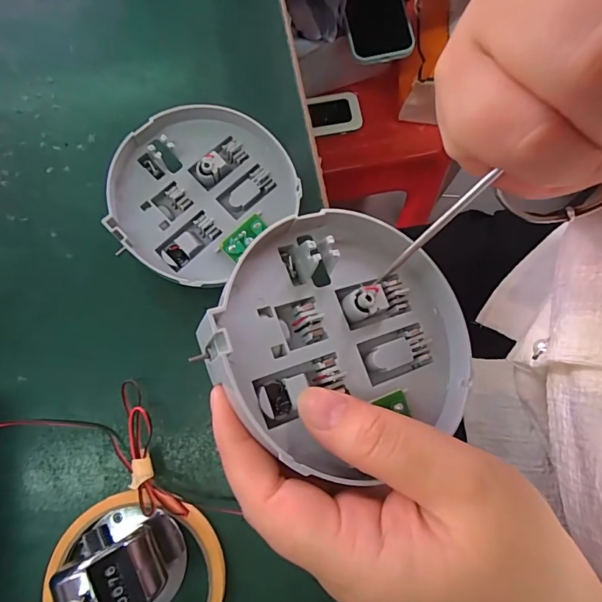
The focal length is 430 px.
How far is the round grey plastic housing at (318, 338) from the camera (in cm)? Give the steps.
Edge pixels: (287, 218), (454, 433)
Real size ≈ 11.0 cm
Size in pixels = √((454 − 287)² + (433 − 218)²) = 272 px
Depth = focal length × real size ÷ size in pixels = 430 × 11.0 ÷ 272 = 17.4 cm
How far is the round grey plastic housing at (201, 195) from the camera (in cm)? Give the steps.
Edge pixels: (105, 195), (302, 195)
Real size ≈ 11.8 cm
Size in pixels = 302 − 105 = 197 px
Depth = focal length × real size ÷ size in pixels = 430 × 11.8 ÷ 197 = 25.8 cm
